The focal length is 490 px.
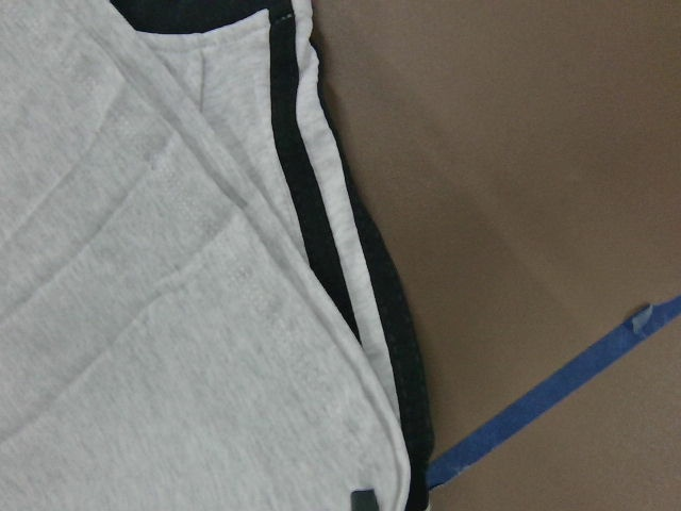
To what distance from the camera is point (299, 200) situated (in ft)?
0.64

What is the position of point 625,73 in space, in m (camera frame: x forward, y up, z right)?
(0.181, 0.066, 0.105)

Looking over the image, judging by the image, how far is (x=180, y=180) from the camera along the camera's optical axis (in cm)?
19.8

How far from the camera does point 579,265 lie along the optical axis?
0.18 metres

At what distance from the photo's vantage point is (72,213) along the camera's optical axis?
0.674 ft

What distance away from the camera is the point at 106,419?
8.16 inches

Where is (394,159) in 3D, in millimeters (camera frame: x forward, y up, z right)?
(192, 37, 20)

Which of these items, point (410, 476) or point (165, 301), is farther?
point (165, 301)

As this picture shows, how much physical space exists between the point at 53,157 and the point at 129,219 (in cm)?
4.4

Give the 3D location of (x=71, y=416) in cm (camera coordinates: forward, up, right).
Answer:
(21.0, -7.0, -11.5)

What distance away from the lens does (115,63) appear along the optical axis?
203 millimetres

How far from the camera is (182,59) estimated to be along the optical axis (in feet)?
0.66

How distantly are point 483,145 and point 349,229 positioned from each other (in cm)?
6.0

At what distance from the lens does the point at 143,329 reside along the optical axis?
0.20 meters

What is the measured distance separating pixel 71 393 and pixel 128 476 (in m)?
0.04

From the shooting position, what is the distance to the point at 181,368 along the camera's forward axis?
20.2 centimetres

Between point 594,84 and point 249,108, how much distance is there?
0.13 metres

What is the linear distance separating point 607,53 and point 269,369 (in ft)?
0.57
